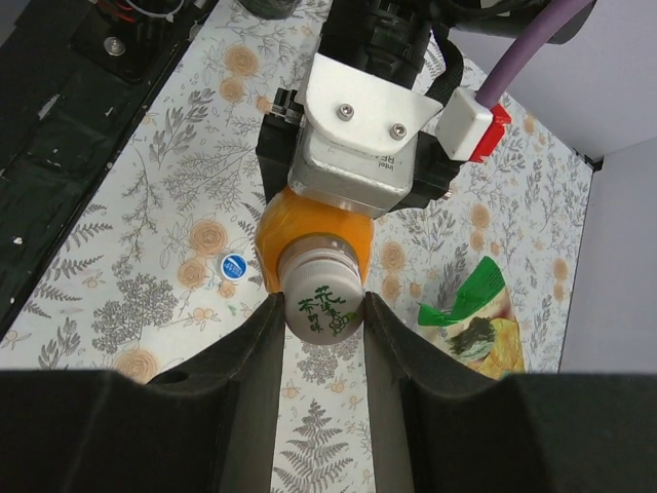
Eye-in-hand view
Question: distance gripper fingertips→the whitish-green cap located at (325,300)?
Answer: 0.7cm

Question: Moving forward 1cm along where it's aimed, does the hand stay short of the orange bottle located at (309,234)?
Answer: Yep

